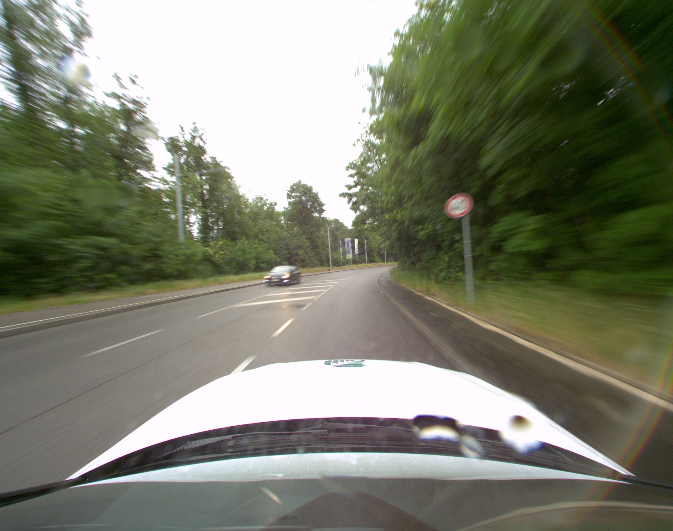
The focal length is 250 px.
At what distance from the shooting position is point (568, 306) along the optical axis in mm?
4533

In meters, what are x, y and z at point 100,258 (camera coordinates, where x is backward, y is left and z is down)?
(-12.72, 12.14, -0.30)

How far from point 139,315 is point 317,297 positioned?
20.6 ft

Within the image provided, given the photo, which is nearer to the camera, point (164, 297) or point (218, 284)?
point (164, 297)

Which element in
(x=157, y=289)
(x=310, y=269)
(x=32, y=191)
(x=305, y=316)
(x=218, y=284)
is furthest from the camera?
(x=310, y=269)

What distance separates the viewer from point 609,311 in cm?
405

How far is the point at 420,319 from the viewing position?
635 centimetres

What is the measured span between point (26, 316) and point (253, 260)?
81.8ft

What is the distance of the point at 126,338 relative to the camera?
5.26 m

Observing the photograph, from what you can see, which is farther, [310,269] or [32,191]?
[310,269]

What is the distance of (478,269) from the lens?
9.49 m

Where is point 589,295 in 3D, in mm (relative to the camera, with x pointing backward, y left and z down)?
(-4836, -4764, 600)

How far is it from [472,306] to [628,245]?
2.98m

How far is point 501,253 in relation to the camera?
7.37 m

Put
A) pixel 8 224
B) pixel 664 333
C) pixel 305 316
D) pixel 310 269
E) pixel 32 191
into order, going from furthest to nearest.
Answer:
pixel 310 269 > pixel 32 191 > pixel 8 224 > pixel 305 316 > pixel 664 333

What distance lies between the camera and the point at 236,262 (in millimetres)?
30161

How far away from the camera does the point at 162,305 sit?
9615 millimetres

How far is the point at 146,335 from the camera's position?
5.38 metres

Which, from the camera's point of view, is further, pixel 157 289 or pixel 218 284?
pixel 218 284

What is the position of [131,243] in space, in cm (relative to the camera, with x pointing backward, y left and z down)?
(-1510, 1259, -125)

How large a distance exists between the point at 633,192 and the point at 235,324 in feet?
26.3

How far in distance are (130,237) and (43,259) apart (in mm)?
3796

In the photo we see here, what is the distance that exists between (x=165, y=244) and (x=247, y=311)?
14008mm
